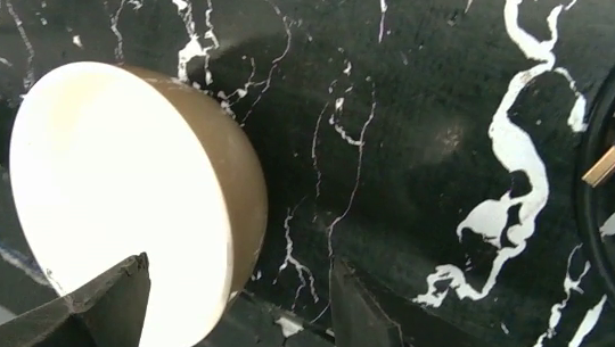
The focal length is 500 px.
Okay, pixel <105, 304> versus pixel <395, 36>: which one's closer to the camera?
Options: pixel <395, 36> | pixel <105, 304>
pixel <105, 304>
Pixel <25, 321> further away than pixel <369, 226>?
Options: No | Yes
No
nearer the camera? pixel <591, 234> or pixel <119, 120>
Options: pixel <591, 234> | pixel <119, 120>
pixel <591, 234>
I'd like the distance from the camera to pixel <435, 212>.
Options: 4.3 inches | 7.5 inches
7.5 inches
